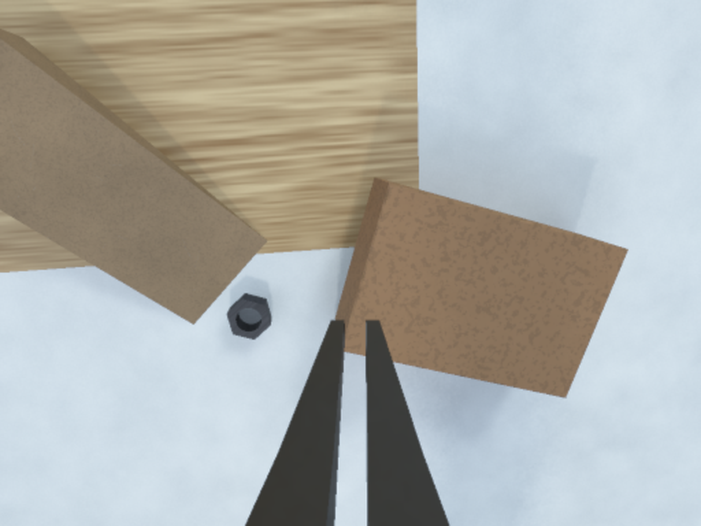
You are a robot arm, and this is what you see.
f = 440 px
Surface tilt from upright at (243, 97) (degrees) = 90
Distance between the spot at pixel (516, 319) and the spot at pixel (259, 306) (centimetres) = 12.1
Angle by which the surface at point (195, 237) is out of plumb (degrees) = 78
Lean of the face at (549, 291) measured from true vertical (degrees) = 90
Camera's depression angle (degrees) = 75
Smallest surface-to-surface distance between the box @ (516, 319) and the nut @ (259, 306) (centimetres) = 3.3
